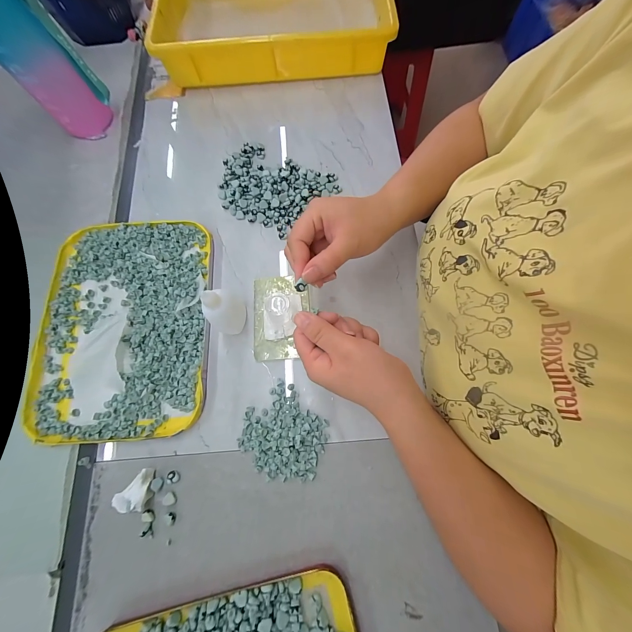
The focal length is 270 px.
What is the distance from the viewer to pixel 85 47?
1.678 ft

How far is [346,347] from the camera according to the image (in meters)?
0.221

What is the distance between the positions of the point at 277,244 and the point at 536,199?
0.891 ft

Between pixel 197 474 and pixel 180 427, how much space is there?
53 millimetres

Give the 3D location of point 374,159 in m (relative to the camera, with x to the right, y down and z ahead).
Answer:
(0.087, -0.230, 0.400)

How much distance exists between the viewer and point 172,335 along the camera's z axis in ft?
1.062

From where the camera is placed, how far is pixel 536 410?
6.98 inches

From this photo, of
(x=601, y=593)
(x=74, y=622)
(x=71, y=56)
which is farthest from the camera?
(x=71, y=56)

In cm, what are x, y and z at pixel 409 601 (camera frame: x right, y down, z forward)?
(8.9, 27.2, 25.9)

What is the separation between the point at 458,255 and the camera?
0.232m

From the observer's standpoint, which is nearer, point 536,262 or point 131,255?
point 536,262

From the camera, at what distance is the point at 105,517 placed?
0.925 feet

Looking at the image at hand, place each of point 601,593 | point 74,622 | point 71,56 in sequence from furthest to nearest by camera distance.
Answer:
point 71,56 → point 74,622 → point 601,593

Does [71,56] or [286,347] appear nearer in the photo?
[286,347]

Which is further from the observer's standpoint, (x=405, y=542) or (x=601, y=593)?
(x=405, y=542)

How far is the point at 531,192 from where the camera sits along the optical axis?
0.196 m

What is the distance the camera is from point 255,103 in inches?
17.49

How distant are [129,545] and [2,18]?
0.597 metres

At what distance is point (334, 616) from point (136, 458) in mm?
252

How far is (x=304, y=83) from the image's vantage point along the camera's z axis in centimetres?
45.3

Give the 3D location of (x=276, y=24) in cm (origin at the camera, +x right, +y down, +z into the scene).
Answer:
(-7.9, -57.6, 53.7)

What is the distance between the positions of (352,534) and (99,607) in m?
0.255

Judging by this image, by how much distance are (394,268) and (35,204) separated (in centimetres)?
56.9
